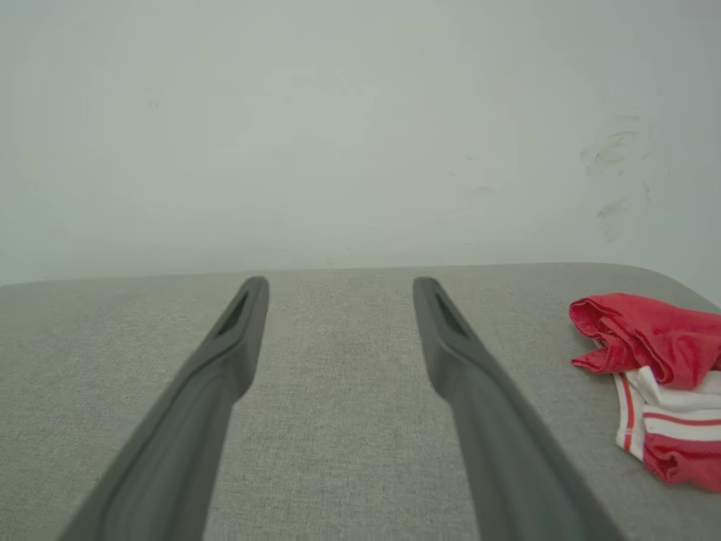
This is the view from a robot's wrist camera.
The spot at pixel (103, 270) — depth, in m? Approx. 0.764 meters.
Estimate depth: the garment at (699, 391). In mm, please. Approx. 249 millimeters.
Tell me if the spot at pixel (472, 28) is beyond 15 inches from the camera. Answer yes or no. Yes.
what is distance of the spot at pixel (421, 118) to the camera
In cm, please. Approx. 59.3 centimeters.
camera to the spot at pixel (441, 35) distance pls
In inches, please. Approx. 21.4 inches.
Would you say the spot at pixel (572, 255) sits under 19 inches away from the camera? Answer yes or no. No.
